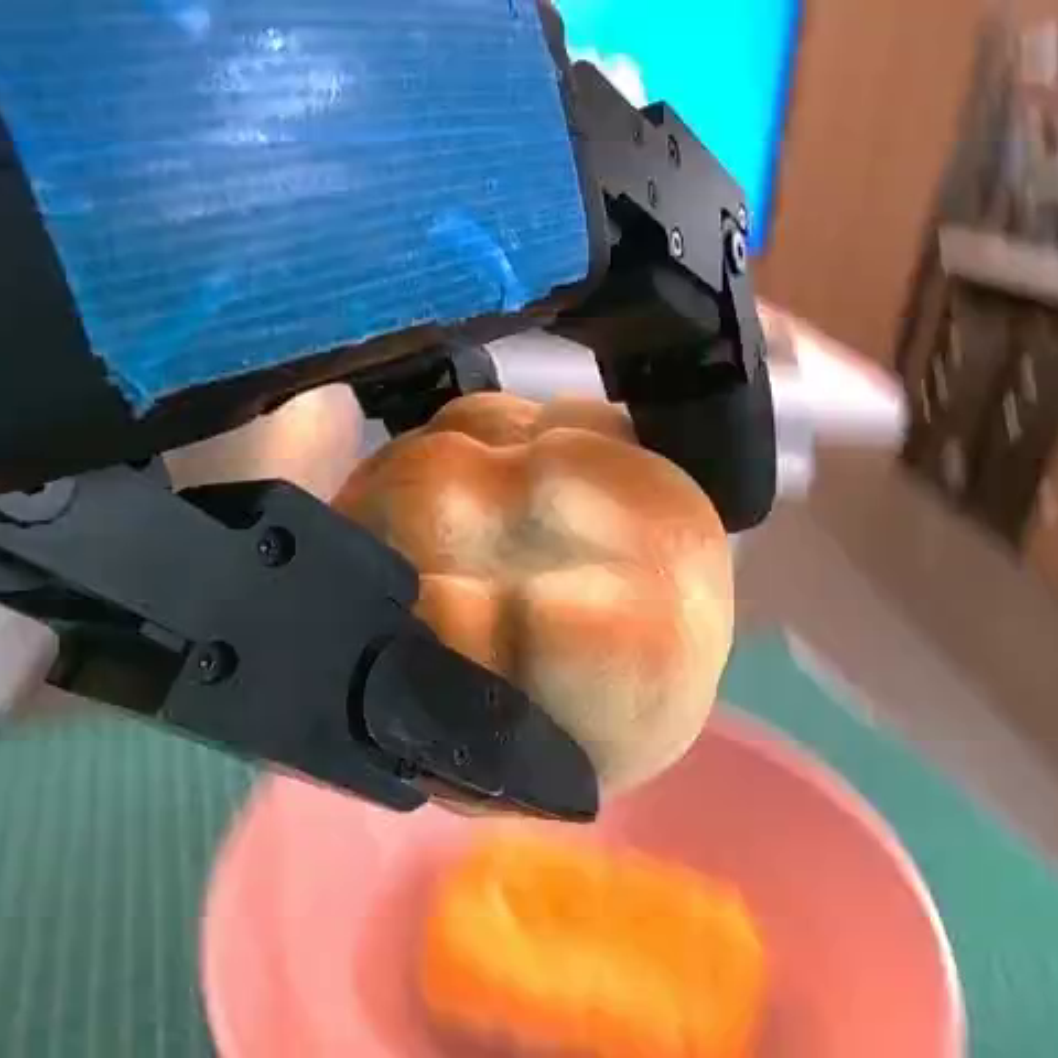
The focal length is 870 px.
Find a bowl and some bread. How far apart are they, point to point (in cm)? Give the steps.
Bowl: pixel (320, 880), depth ≈ 25.2 cm
Bread: pixel (560, 948), depth ≈ 26.7 cm
Difference in the image plane ≈ 7.5 cm
Depth difference = 26.7 − 25.2 = 1.5 cm
Straight-line distance = √(difference in the image plane² + depth difference²) = √(7.5² + 1.5²) = 7.6 cm
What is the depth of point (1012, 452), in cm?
291.9
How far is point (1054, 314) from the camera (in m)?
2.789
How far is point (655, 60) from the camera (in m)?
1.109
